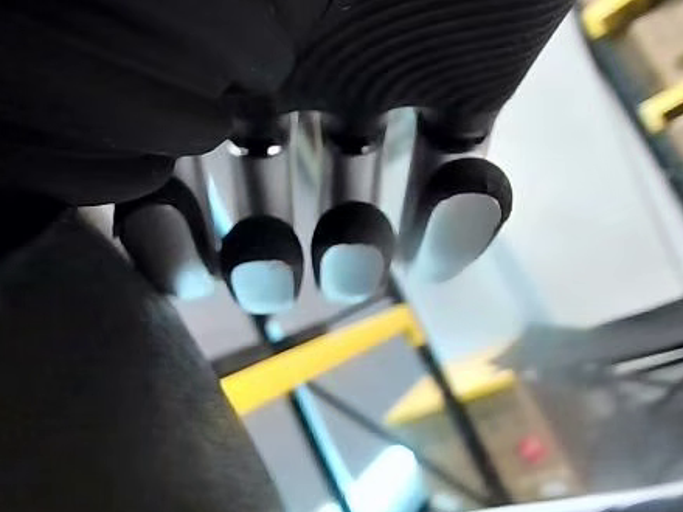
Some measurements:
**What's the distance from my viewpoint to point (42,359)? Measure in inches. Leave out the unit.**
2.2

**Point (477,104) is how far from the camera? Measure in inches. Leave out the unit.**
3.5

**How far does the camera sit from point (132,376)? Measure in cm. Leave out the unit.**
6.1

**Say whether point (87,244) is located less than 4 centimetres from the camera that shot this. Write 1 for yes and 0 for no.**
0

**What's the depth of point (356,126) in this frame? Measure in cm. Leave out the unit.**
9.4

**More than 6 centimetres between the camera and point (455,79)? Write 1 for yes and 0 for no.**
1

